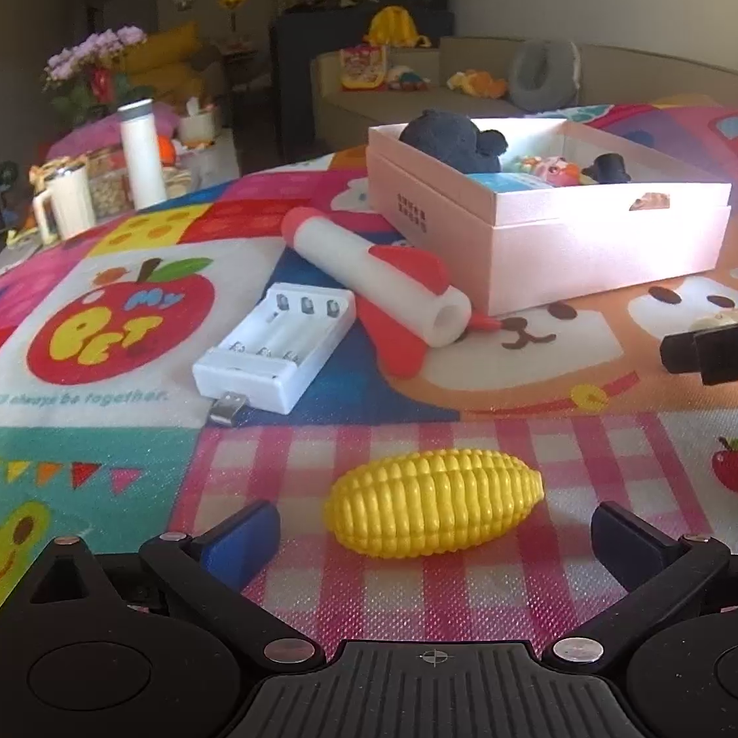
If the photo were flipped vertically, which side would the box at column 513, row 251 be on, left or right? right
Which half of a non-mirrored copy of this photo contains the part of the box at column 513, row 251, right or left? right
